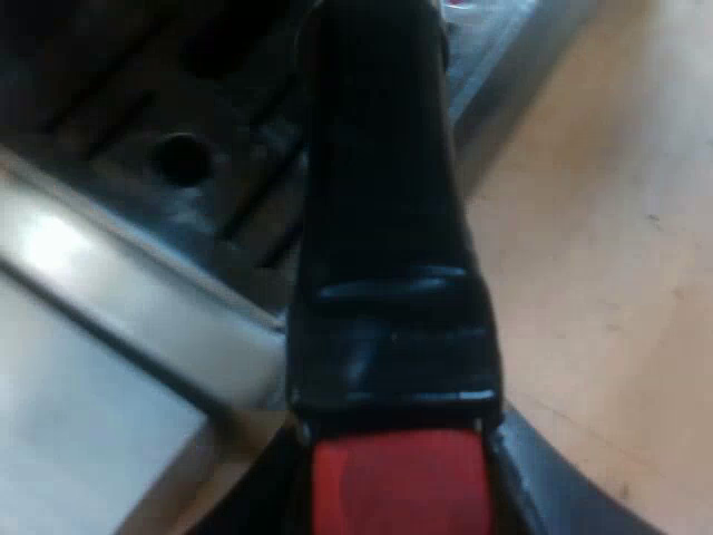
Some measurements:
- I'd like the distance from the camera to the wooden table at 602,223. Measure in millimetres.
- 273 millimetres.
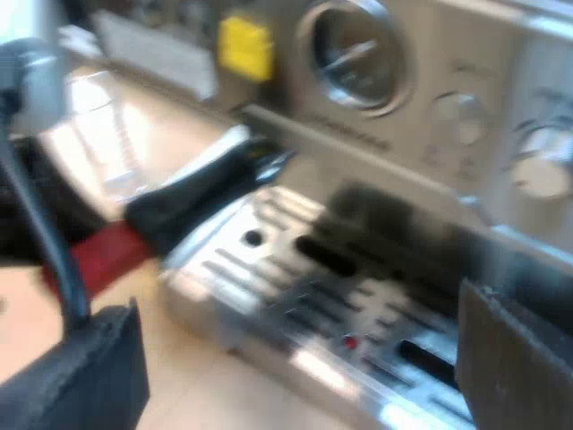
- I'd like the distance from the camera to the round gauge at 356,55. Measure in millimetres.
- 198 millimetres.
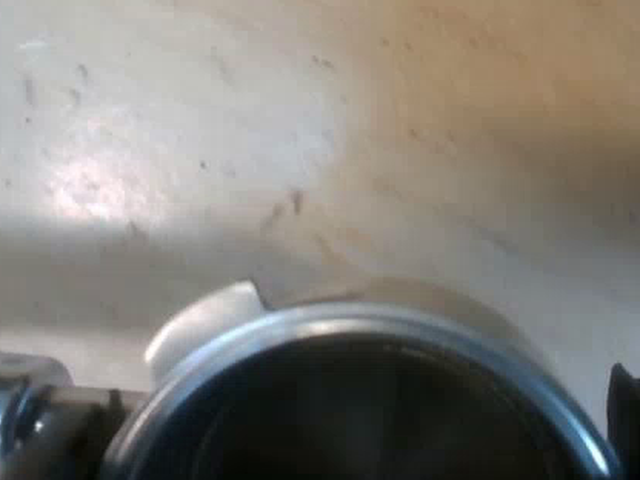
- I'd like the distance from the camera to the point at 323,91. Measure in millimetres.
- 174 millimetres.
